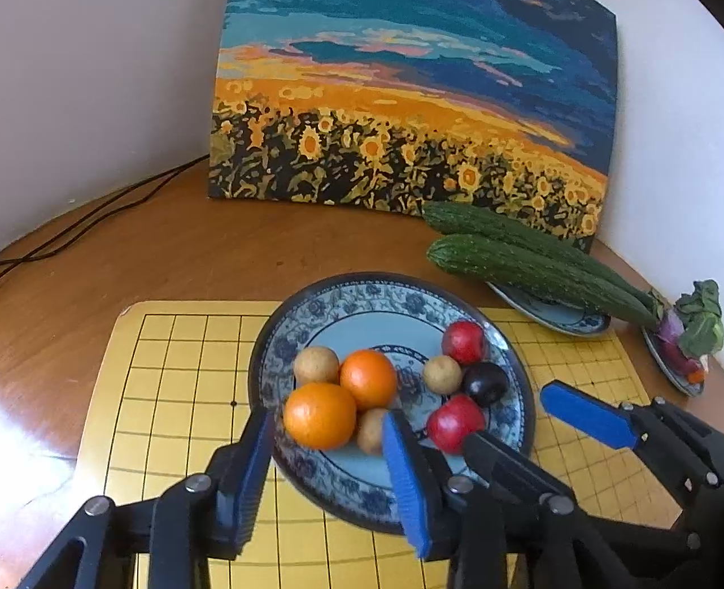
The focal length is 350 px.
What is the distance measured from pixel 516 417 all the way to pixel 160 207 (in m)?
0.370

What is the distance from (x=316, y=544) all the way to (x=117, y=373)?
15.4 centimetres

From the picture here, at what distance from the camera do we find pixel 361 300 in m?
0.240

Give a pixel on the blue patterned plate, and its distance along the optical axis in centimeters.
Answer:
(424, 304), 24.8 centimeters

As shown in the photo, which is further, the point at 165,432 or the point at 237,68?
the point at 237,68

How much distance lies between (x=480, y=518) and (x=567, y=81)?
460mm

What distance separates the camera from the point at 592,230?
0.394m

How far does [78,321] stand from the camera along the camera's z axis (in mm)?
193

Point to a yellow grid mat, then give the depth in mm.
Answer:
(182, 371), 182 mm

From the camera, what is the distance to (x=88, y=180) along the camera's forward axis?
290mm

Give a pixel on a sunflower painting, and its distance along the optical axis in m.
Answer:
(413, 83), 0.304 m

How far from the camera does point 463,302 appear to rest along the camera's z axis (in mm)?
245

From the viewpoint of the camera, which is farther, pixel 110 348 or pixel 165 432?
pixel 110 348

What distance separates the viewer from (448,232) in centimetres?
29.7

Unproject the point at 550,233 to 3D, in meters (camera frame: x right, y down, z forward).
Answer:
(0.242, -0.081, 0.390)

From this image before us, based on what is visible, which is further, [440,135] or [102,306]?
[440,135]

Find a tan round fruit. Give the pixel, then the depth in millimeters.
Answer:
(317, 365), 171 millimeters

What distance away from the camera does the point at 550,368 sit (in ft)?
0.802

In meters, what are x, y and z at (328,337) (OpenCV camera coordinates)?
(-0.021, 0.027, 0.216)

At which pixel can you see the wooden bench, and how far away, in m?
(205, 247), 0.274 m

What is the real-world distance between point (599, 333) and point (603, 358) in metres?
0.036

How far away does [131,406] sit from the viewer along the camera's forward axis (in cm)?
15.8
